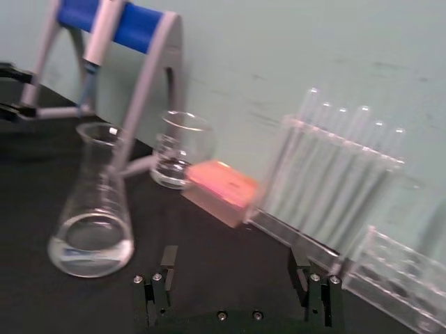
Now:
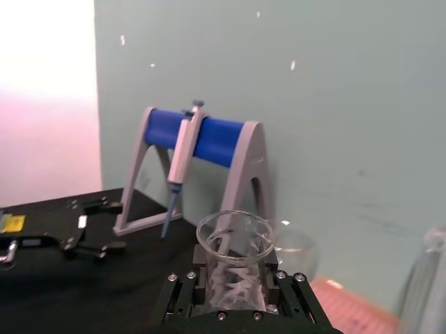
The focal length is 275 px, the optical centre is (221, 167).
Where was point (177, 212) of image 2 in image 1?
[90, 109]
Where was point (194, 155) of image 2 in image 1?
[112, 40]
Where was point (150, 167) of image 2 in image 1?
[61, 61]
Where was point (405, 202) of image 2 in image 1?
[282, 101]
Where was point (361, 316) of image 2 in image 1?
[237, 182]
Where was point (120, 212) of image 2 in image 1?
[29, 83]
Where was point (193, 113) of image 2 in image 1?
out of view
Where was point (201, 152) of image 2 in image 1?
[120, 37]
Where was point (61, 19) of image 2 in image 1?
out of view
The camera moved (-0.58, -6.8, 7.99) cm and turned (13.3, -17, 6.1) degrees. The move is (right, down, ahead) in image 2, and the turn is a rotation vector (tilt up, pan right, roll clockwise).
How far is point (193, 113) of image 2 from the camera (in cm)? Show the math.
Same point in image 1: out of view, so can't triangulate
Depth by eye ≈ 43.2 cm
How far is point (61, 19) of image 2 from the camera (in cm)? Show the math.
Same point in image 1: out of view, so can't triangulate
Depth by eye ≈ 89.7 cm
